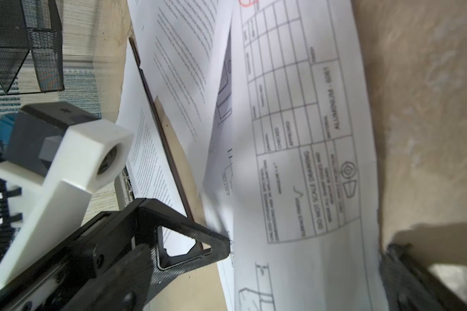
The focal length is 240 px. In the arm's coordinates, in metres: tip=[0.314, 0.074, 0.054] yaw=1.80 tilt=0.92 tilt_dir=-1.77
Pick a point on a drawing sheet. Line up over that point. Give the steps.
Drawing sheet: pixel (293, 57)
Spot straight below the gripper: (304, 237)
Gap right in the picture ≈ -0.013 m
Gap up in the picture ≈ 0.078 m
Picture right, in the arm's axes = (cos(yaw), sin(yaw)) = (cos(1.80), sin(1.80)) = (-0.227, 0.974)
Picture up, in the arm's axes = (-sin(yaw), cos(yaw)) = (-0.974, -0.227)
Move = gap right · picture right + gap up · picture up = -0.013 · (-0.227, 0.974) + 0.078 · (-0.974, -0.227) = (-0.073, -0.030) m
New position = tip + move = (0.314, 0.074) + (-0.073, -0.030) = (0.241, 0.044) m
Distance to move = √((-0.073)² + (-0.030)²) = 0.079 m
Already lined up (within 0.02 m)? 0.079 ≥ 0.02, so no
